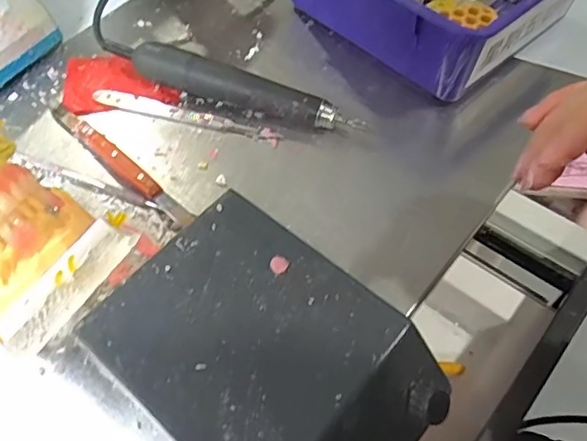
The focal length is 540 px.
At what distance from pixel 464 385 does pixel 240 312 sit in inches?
11.25

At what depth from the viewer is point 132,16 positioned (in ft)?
1.392

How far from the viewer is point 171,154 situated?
34.7 cm

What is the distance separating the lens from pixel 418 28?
328 mm

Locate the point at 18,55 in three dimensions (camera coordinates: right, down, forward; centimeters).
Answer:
(-19.5, -11.7, 37.6)

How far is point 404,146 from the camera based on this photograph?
348 mm

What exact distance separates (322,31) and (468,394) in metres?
0.290

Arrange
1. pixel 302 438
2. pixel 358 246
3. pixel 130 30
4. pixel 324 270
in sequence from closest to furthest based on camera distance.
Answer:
pixel 302 438, pixel 324 270, pixel 358 246, pixel 130 30

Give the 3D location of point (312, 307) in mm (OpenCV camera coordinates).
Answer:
(7, 31, 196)

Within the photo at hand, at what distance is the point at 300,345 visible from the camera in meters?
0.189

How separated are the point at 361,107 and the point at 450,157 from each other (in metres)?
0.068

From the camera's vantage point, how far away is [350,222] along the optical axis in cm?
32.1

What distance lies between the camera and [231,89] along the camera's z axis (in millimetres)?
354

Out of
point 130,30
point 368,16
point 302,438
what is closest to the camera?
point 302,438

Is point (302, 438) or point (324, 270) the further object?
point (324, 270)

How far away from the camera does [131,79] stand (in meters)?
0.378

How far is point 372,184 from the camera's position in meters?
0.329

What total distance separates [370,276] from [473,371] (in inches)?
7.09

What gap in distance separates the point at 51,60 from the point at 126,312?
291mm

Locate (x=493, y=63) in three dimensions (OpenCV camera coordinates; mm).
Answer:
(128, -100, 354)

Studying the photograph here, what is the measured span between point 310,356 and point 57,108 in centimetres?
27.8

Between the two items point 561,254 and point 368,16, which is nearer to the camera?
point 368,16

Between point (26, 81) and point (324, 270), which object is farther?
point (26, 81)
